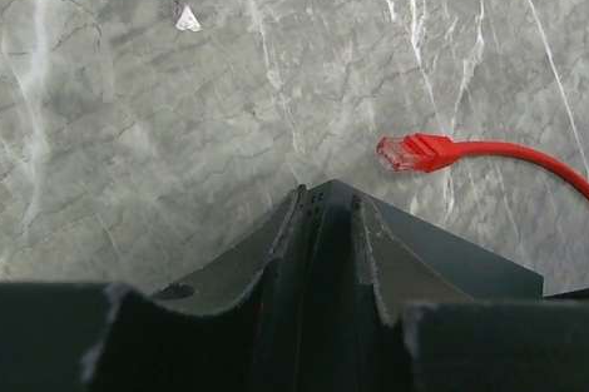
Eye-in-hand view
[request] The red plug at (416, 152) is how far from the camera?
[reply] about 20.2 cm
[request] Please work out how wide the red plug at (416, 152) is.
[reply] about 1.5 cm
